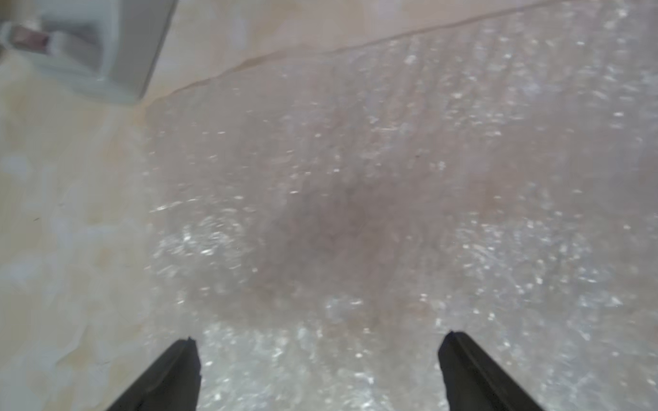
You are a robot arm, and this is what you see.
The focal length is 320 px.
Query: Check whether the distance from the camera to the spot at 257,348 is below 60 mm.
(1) No (2) Yes
Result: (1) No
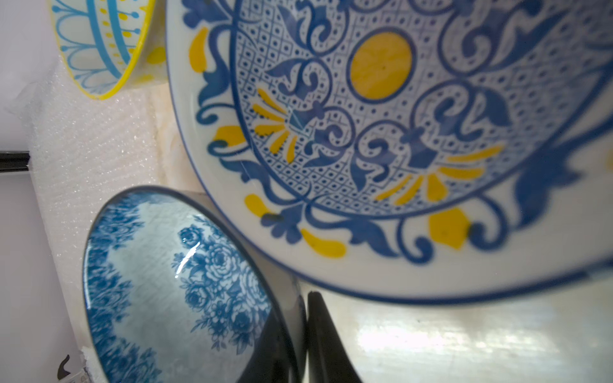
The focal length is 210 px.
Query: Check whether the distance from the camera to the spot at 92,308 is below 60 mm.
(1) Yes (2) No
Result: (2) No
